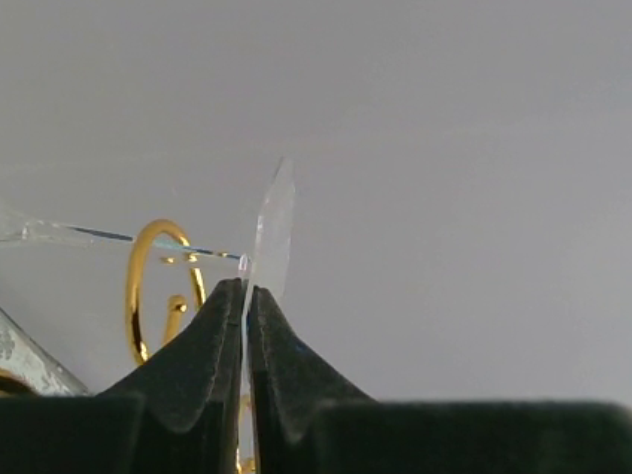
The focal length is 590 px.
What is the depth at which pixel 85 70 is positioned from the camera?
372 millimetres

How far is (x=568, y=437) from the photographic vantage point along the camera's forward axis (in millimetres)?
35

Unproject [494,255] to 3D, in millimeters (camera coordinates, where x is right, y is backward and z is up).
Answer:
(150, -515, -16)

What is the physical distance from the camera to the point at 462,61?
0.367 metres

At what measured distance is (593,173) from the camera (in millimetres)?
438

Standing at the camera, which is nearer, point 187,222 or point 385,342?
point 187,222

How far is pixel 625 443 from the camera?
35 millimetres

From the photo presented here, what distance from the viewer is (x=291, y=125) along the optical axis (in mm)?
409

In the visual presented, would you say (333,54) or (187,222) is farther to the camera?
(187,222)

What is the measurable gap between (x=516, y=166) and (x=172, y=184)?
259mm

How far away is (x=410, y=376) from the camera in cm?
70.5

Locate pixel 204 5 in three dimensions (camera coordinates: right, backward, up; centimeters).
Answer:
(-6.5, -33.6, 13.6)

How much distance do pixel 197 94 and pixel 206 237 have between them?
0.517 ft

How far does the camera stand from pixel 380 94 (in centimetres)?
38.7

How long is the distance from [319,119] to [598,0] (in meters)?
0.175

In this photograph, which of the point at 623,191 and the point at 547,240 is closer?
the point at 623,191

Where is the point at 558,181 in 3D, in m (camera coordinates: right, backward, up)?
(0.175, -0.445, 0.041)

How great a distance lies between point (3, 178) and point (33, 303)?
0.660 ft

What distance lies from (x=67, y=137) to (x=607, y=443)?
0.443 meters

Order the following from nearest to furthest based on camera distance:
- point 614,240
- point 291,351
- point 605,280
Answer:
point 291,351, point 614,240, point 605,280

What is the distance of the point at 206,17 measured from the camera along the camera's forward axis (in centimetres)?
34.2

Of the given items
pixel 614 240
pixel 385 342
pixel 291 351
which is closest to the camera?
pixel 291 351

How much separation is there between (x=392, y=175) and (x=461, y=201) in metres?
0.061
